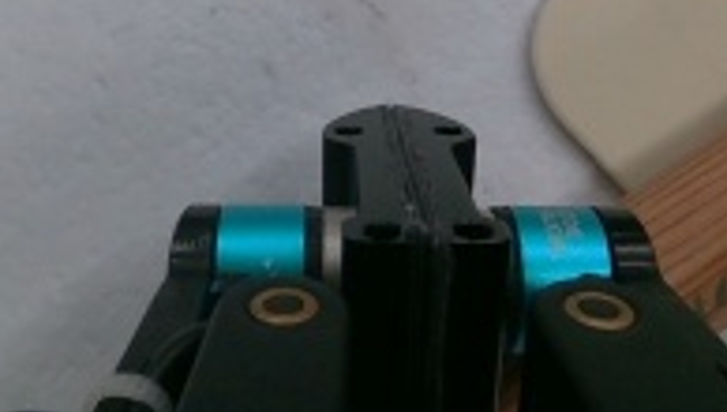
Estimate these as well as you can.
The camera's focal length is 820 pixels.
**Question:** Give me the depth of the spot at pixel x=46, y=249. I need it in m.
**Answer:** 0.110

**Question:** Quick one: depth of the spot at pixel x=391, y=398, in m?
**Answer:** 0.078

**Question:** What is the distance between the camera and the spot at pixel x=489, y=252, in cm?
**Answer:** 7.5

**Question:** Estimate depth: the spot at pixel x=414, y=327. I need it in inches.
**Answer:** 3.0

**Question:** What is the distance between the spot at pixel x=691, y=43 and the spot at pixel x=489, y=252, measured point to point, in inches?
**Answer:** 3.0

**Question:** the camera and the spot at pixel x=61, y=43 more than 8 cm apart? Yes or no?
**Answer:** yes

